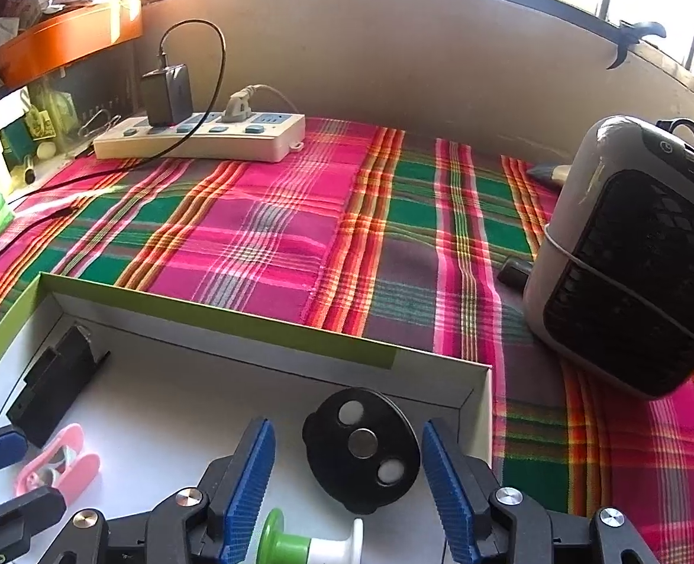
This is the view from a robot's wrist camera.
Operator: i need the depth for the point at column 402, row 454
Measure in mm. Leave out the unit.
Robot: 113
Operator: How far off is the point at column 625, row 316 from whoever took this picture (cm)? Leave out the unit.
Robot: 13.4
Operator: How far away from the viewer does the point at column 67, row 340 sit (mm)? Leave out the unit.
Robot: 137
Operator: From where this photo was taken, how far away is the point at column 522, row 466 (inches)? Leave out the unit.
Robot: 5.2
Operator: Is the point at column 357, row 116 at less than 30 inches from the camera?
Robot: Yes.
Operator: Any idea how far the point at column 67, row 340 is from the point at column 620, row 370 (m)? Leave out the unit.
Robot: 0.279
